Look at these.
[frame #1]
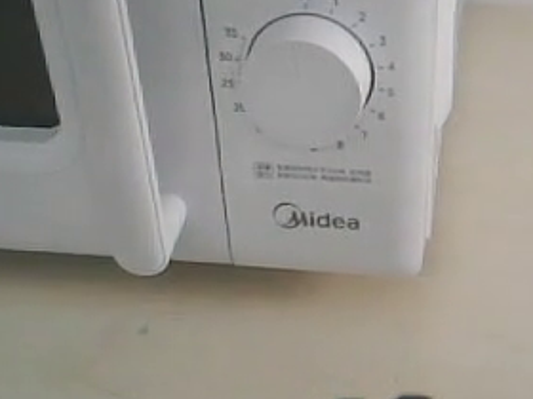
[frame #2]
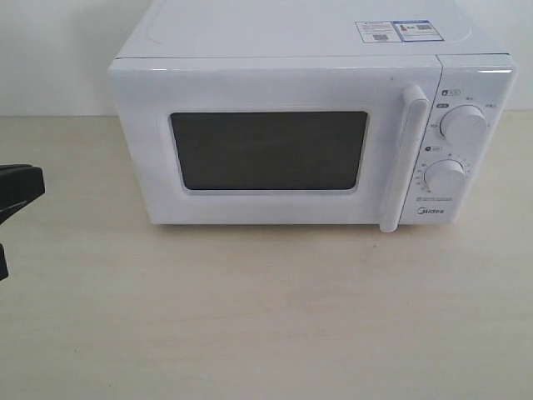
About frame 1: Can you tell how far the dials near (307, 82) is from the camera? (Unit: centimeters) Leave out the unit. 32.0
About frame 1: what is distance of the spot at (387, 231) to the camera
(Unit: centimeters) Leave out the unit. 36.7
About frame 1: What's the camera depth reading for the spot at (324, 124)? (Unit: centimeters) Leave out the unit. 32.9
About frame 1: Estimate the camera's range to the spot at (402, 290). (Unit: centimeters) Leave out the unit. 40.4
